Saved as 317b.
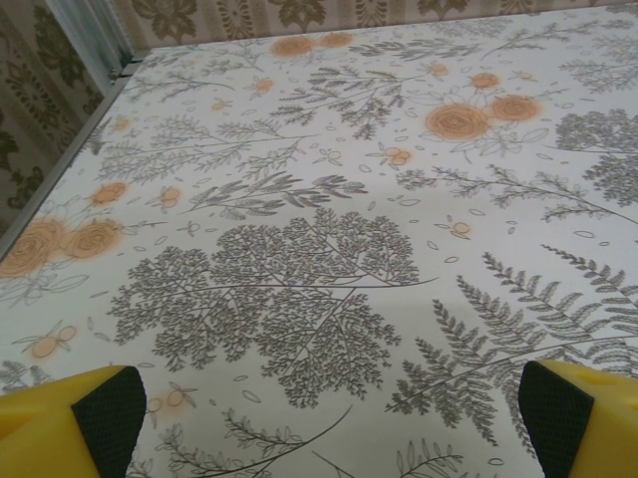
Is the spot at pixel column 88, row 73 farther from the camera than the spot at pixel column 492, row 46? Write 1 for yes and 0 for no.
1
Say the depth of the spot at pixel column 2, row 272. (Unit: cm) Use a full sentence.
Along the camera's viewing axis, the spot at pixel column 2, row 272 is 22.3 centimeters out.
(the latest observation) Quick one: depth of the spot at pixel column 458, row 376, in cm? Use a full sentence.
The distance between the lens and the spot at pixel column 458, row 376 is 15.7 centimeters.
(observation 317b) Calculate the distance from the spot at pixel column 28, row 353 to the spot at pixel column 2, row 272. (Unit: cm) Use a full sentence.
Going straight from the spot at pixel column 28, row 353 to the spot at pixel column 2, row 272 covers 6.7 centimeters.
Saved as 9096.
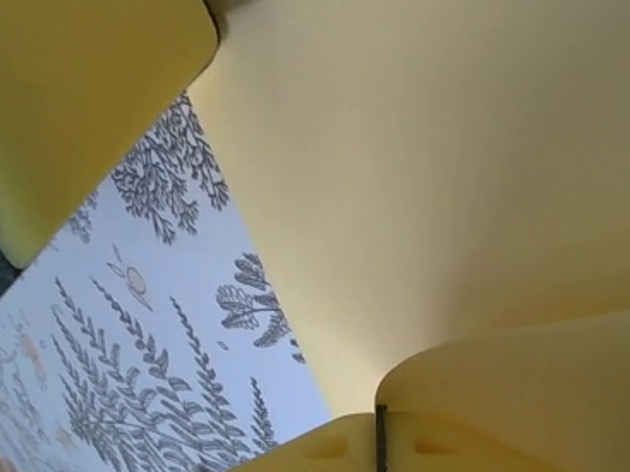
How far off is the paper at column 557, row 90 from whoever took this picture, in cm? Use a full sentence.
From the lens, the paper at column 557, row 90 is about 6.8 centimeters away.
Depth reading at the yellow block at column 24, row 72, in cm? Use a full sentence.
The yellow block at column 24, row 72 appears at a camera distance of 7.1 centimeters.
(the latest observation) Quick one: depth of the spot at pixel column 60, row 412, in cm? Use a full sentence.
The spot at pixel column 60, row 412 sits 27.8 centimeters from the camera.
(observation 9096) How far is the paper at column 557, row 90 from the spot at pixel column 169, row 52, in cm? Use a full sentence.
The paper at column 557, row 90 and the spot at pixel column 169, row 52 are 4.8 centimeters apart.
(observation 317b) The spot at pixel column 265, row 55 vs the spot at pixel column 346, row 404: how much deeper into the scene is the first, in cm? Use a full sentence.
Measured from the camera, the spot at pixel column 265, row 55 sits behind the spot at pixel column 346, row 404 by 19.9 centimeters.
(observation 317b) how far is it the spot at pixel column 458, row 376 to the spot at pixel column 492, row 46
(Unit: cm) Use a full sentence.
The direct distance between the spot at pixel column 458, row 376 and the spot at pixel column 492, row 46 works out to 28.0 centimeters.
